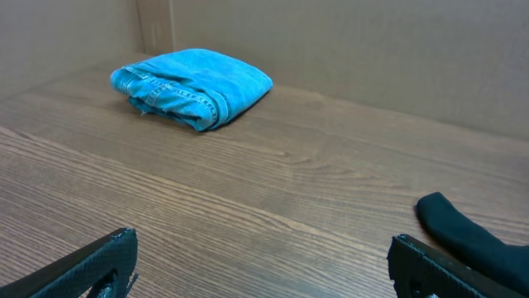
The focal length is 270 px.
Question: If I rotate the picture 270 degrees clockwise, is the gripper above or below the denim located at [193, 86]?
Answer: above

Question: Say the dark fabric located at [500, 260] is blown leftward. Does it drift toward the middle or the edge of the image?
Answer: the middle

